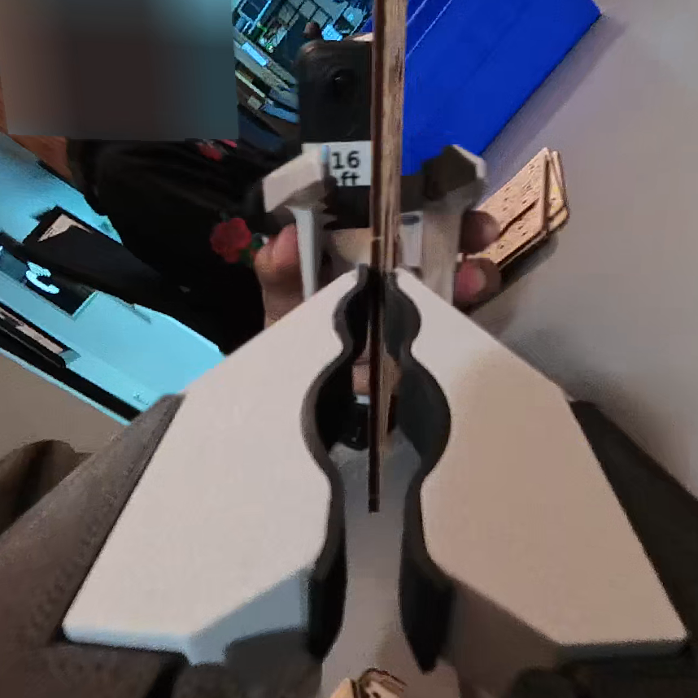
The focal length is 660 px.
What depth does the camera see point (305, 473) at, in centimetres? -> I'd say 8.3 cm.
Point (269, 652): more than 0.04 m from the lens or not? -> Yes
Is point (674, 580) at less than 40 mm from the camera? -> No
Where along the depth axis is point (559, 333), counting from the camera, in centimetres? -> Roughly 29.8 cm from the viewpoint.
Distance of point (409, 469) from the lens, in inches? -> It's 13.4 in away.
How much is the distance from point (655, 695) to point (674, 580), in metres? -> About 0.014 m, straight-line.
